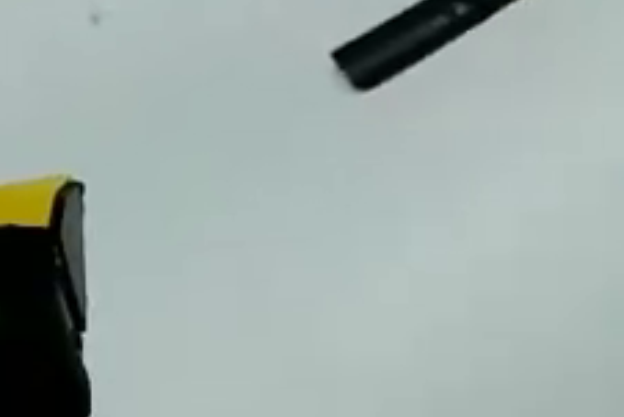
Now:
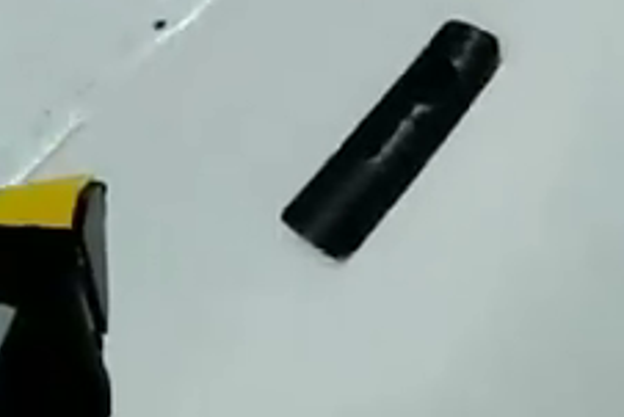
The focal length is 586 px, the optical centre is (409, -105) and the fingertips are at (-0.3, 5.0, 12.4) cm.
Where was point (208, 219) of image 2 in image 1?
[273, 53]
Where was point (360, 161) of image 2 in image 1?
[401, 30]
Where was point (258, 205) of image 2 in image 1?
[309, 46]
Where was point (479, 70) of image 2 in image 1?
out of view
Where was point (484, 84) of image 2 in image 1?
[510, 2]
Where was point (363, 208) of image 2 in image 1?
[394, 61]
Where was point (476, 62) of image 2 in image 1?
out of view
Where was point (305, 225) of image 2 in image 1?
[347, 64]
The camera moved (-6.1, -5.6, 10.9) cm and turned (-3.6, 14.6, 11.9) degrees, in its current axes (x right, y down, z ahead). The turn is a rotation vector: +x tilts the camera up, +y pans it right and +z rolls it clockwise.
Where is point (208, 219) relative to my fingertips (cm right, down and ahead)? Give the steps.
Match in image 1: (273, 53)
Lens distortion: too large to triangulate
Depth: about 26.2 cm
Right of the camera: about -10.6 cm
Down from the camera: about 17.1 cm
Offset = (right, down, depth) - fingertips = (-10.6, 17.1, 26.2) - (-0.3, 5.0, 12.4) = (-10.3, 12.1, 13.8) cm
Between the fingers? no
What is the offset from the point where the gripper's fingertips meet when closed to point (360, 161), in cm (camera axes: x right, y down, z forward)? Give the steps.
Match in image 1: (401, 30)
Lens distortion: too large to triangulate
Depth: about 26.7 cm
Right of the camera: about -2.4 cm
Down from the camera: about 13.1 cm
Offset = (right, down, depth) - fingertips = (-2.4, 13.1, 26.7) - (-0.3, 5.0, 12.4) = (-2.1, 8.1, 14.3) cm
Between the fingers? no
